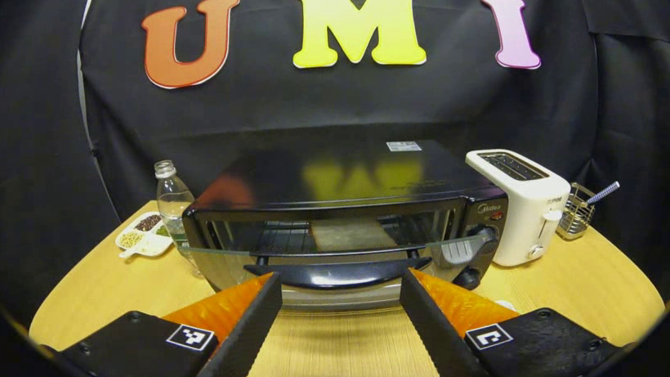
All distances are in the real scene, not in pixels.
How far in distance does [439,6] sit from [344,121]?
460 mm

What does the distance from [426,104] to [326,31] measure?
0.324 m

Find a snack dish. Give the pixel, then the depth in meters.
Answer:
(143, 233), 0.428 meters

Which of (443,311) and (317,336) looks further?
(317,336)

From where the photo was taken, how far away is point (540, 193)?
0.266 metres

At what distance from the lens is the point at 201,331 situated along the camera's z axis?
73 mm

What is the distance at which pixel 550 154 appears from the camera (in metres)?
0.589

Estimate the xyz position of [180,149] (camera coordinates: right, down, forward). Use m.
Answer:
(-0.421, -0.111, 0.617)

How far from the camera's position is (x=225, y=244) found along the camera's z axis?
26.6cm

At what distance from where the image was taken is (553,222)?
269 millimetres

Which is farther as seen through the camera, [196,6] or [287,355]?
[196,6]

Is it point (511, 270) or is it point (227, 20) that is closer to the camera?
point (511, 270)

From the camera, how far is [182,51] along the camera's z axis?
0.517 metres

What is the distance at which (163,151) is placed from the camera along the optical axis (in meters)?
0.617

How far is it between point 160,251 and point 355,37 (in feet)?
2.220

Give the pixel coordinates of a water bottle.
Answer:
(171, 196)

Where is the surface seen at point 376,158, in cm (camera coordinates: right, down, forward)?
(5.2, -4.2, 32.1)

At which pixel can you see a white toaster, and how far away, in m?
(519, 200), 0.278 m

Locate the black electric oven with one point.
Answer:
(339,180)

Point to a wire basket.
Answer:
(580, 208)

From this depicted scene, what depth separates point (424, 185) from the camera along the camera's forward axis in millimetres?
242

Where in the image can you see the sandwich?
[351, 235]

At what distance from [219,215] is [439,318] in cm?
19.7
